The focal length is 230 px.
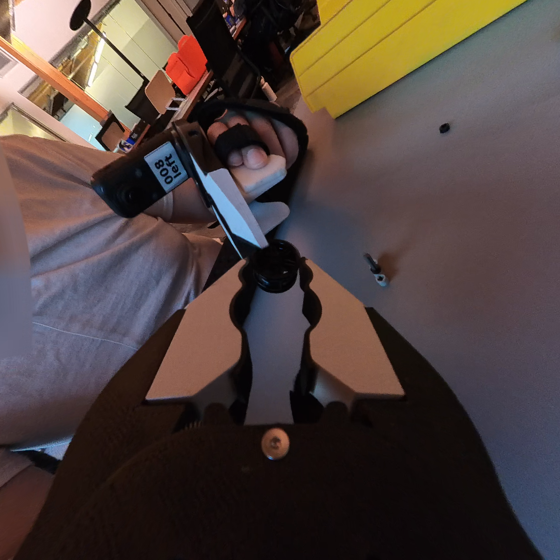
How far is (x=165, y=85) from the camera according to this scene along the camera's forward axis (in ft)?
7.854

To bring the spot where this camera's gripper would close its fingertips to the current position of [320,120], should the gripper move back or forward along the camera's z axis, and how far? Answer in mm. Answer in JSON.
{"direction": "forward", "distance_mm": 226}

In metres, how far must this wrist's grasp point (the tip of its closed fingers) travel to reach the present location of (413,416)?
0.111

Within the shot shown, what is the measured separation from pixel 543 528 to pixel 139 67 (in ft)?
22.021

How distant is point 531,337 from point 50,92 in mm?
6246

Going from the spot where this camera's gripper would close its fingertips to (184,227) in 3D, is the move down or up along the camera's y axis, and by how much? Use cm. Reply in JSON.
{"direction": "up", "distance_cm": 11.2}

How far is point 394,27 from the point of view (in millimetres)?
248

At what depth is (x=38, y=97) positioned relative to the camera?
3768 mm

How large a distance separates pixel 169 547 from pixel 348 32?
1.285ft

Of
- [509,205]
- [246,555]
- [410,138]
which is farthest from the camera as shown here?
[410,138]

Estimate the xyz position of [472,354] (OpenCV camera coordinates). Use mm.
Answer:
(111, 43, 135)

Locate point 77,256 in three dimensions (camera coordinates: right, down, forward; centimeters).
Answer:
(-24.7, -2.9, 28.7)

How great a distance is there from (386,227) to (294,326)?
0.406ft

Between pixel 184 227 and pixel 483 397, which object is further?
pixel 184 227

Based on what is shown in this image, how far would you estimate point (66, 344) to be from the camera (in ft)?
0.879

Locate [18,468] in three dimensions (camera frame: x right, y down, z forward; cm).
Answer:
(-24.3, 17.6, 21.9)

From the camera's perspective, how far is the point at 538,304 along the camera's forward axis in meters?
0.127

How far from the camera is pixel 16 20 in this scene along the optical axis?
133.20 inches

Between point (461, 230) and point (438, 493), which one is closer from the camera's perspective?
point (438, 493)

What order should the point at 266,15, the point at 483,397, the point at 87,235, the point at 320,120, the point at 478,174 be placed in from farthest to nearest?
the point at 266,15 > the point at 320,120 > the point at 87,235 > the point at 478,174 > the point at 483,397

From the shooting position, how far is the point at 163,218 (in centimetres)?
41.1

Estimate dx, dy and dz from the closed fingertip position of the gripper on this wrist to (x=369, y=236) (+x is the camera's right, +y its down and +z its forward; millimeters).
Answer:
(85, -27, 65)

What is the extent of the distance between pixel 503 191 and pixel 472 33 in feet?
0.715

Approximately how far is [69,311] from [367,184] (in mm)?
365

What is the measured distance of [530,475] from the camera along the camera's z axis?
0.105 meters

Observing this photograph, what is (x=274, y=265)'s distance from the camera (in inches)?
5.91

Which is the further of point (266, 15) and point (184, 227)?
point (266, 15)
